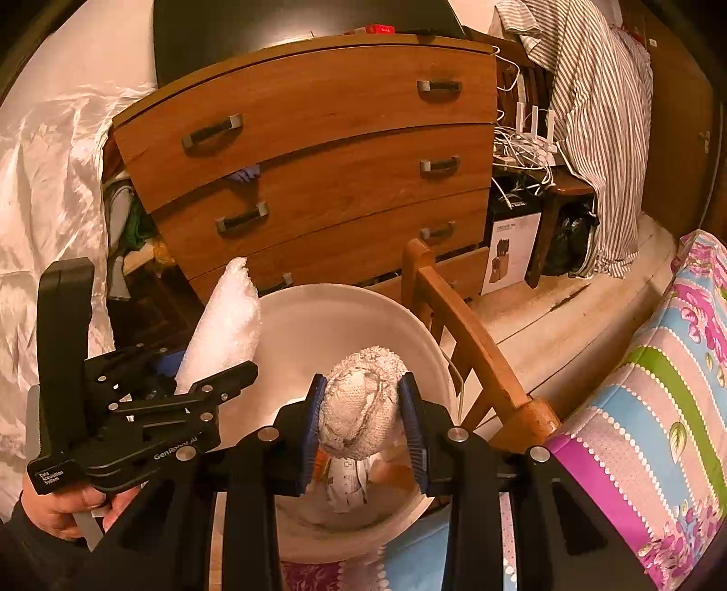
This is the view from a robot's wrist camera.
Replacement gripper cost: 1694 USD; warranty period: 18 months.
Depth estimate for the balled sock at pixel [361, 409], please. In centimeters, please.
Answer: Depth: 11.0 cm.
From the camera, how far is the surface at [602, 250]? In centimeters, please.
Answer: Roughly 83.6 cm from the viewpoint.
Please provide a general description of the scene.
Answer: The photograph shows an indoor room in which black gripper jaws hold a pale, rolled-up fabric item above a round, whitish container. A second black gripper, held by a person at the left, grasps a white item. A chest of drawers, a tangle of white cables and a striped cloth appear in the background, and a colourful patterned fabric lies at the right.
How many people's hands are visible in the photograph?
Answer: One hand is visible, at the lower left.
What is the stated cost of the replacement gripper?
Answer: 1694 USD
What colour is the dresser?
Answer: Brown, with a wood finish.
Estimate how far the balled sock at pixel [361, 409] lies from the surface at [485, 259] in the physical scene. In centimeters, please.
Answer: approx 78.6 cm
Please report the distance between the lens and the surface at [372, 378]. In centimeters, please.
Answer: It's roughly 11.5 cm from the lens.
